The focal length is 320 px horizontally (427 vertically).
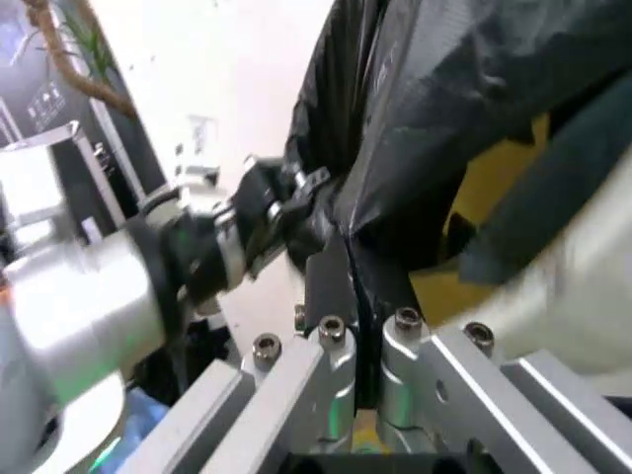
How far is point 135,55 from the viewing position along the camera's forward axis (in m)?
0.655

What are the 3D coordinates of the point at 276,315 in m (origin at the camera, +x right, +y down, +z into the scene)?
(-0.081, 0.133, 0.746)

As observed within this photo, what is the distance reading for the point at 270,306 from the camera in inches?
29.35

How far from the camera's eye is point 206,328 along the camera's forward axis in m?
1.211

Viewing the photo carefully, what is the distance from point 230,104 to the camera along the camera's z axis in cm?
59.6

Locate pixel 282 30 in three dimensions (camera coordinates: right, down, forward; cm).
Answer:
(-4.5, -24.5, 50.2)

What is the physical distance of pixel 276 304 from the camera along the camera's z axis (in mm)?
733

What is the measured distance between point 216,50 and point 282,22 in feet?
0.469

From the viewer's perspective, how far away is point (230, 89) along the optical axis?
0.584 metres

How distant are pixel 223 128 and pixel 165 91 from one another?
148 millimetres

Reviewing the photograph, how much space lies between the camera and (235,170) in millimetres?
647

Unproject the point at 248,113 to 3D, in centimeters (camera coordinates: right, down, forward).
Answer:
(-11.5, -17.1, 58.4)

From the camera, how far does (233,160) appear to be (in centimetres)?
64.1

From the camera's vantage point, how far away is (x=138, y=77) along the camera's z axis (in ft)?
2.209
